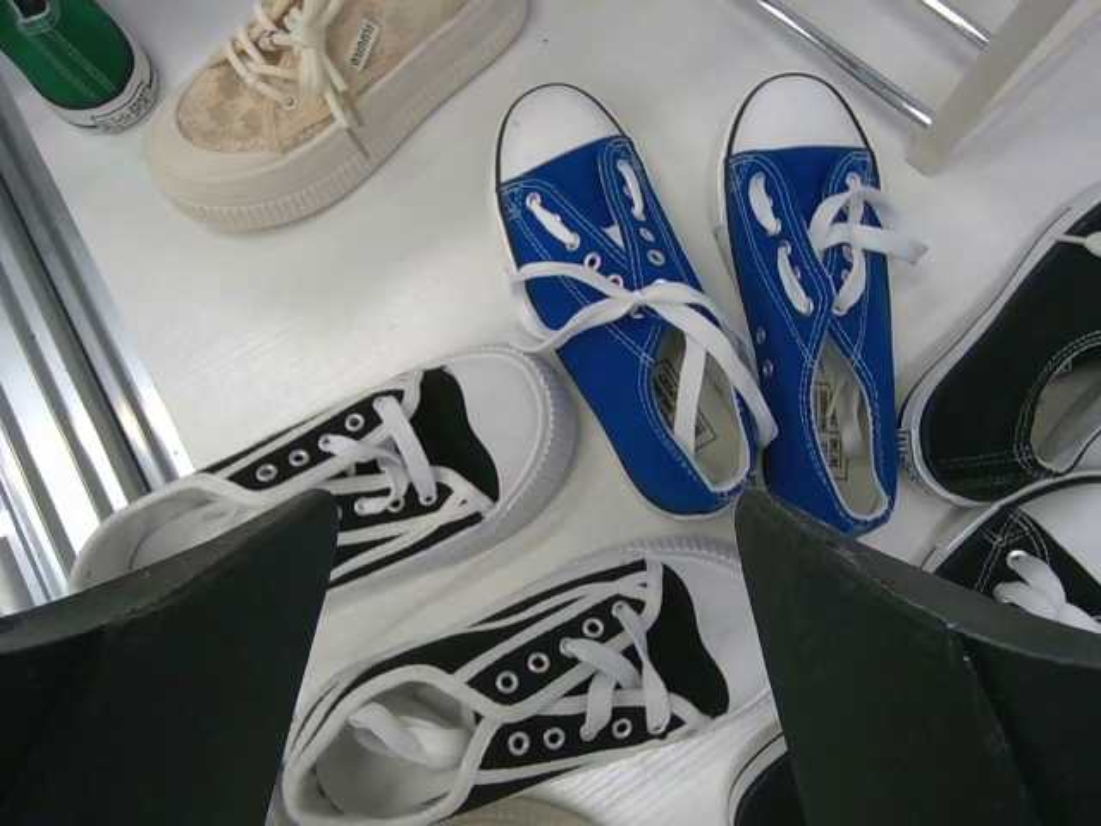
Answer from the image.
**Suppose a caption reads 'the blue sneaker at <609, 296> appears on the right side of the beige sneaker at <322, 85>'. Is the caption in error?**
no

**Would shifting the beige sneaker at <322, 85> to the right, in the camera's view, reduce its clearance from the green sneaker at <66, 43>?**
no

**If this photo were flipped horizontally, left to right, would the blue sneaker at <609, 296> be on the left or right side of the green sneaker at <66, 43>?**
left

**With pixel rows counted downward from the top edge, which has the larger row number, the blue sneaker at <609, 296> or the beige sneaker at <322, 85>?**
the blue sneaker

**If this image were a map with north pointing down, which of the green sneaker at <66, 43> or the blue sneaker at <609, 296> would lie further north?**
the blue sneaker

